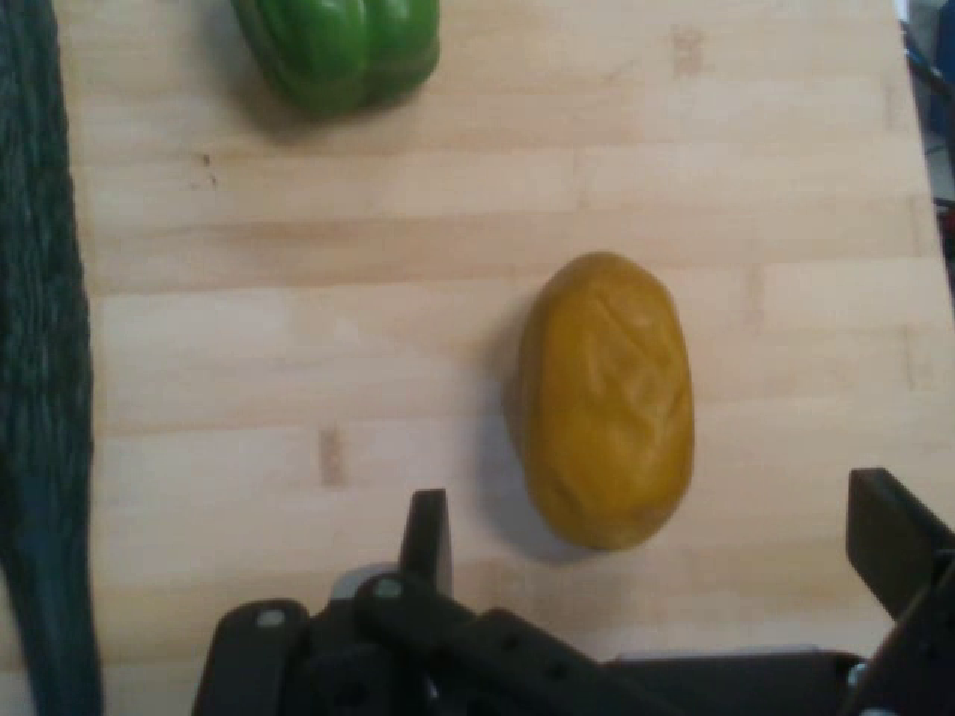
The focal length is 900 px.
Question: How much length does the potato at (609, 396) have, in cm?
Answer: Approximately 9.1cm.

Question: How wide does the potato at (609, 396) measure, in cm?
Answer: Approximately 5.2cm.

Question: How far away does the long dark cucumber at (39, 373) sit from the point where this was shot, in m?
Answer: Approximately 0.285m.

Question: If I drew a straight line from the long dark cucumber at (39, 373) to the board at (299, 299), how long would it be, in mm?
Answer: Approximately 84mm.

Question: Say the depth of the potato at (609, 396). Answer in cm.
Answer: Approximately 26.0cm.

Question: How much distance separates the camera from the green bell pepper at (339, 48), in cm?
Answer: Approximately 28.3cm.

